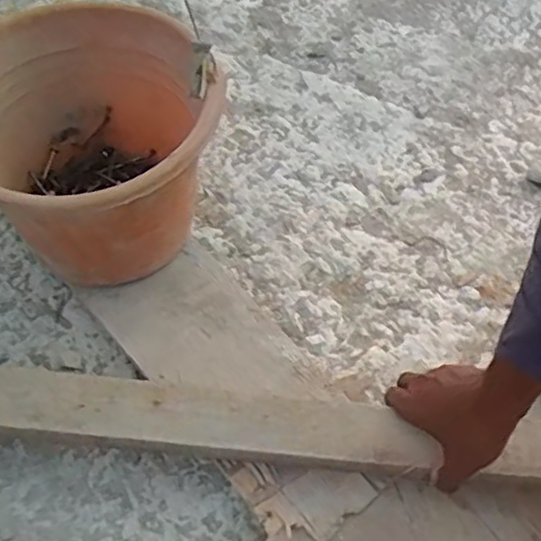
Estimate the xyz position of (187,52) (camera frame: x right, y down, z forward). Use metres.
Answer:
(-0.090, -0.236, 0.722)

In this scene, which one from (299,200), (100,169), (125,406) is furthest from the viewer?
(299,200)

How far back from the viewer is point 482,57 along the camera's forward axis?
111.6cm

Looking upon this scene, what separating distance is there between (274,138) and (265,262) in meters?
0.210

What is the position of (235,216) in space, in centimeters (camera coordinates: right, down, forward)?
(-4.2, -6.6, 81.2)

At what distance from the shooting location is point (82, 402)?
1.939ft

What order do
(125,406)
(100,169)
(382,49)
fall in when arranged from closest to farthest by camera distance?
(125,406) → (100,169) → (382,49)

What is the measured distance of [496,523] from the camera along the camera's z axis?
640 millimetres

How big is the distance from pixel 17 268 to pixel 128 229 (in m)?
0.184

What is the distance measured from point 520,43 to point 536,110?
0.581 ft

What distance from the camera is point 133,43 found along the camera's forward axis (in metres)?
0.702

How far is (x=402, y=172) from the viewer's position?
91.9cm

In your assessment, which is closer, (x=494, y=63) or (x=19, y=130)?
(x=19, y=130)

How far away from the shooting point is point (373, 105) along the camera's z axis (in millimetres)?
995

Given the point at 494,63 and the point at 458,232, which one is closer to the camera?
the point at 458,232

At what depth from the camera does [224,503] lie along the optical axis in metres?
0.627

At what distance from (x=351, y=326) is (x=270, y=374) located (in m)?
0.127

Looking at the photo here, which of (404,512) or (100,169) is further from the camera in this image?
(100,169)

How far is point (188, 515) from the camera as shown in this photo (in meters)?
0.619

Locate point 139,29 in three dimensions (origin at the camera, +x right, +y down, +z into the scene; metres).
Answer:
(-0.135, -0.249, 0.688)

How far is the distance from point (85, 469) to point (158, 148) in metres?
0.368

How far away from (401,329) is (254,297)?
17.2cm

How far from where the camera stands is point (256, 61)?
3.288 ft
